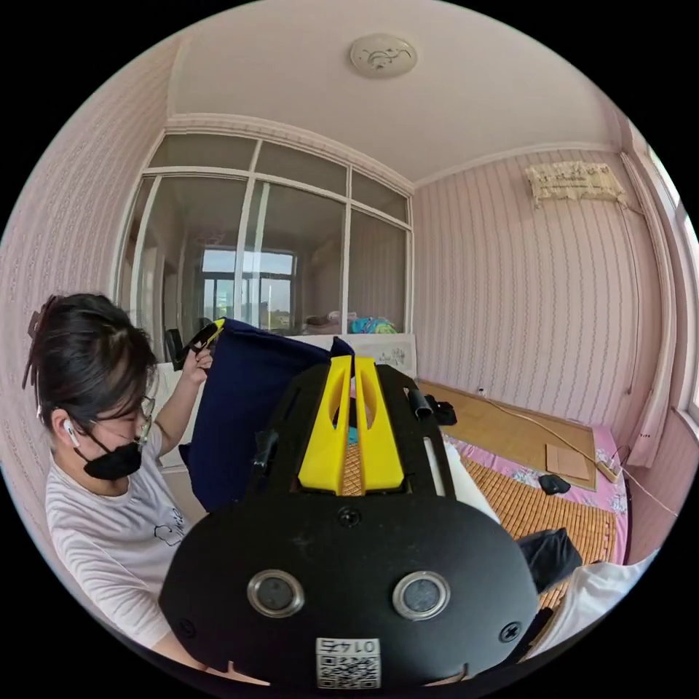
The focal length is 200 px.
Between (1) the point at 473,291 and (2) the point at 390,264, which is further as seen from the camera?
(2) the point at 390,264

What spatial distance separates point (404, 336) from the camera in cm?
249.4

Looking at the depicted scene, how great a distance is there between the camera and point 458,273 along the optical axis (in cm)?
208.2

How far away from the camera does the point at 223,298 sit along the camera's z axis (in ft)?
4.887

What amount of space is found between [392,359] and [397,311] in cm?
77.8

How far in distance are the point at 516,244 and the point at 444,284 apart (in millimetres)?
981

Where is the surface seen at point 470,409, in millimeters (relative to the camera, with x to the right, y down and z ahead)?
(1108, 490, 1659)

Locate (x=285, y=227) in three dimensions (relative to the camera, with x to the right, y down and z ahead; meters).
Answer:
(-0.619, -1.230, 1.681)

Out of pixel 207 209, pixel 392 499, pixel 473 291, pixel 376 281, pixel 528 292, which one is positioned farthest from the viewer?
pixel 376 281

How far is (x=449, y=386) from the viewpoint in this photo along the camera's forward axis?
229.1cm

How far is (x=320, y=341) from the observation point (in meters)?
1.833

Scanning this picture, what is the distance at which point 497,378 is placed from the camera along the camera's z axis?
72.41 inches

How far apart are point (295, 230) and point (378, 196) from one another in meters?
1.266

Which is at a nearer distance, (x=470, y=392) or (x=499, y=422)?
(x=499, y=422)

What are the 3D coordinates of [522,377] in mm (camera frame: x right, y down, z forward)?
(1727, 213, 1618)

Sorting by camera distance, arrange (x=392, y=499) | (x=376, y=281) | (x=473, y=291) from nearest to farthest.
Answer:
(x=392, y=499)
(x=473, y=291)
(x=376, y=281)

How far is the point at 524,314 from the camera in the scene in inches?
61.23

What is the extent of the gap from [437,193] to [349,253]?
153.2 centimetres

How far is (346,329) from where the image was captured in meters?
2.269

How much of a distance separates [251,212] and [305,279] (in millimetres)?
839

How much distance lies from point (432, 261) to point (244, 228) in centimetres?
217.0

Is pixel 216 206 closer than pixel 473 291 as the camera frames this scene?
Yes

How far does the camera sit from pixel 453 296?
2.177 meters
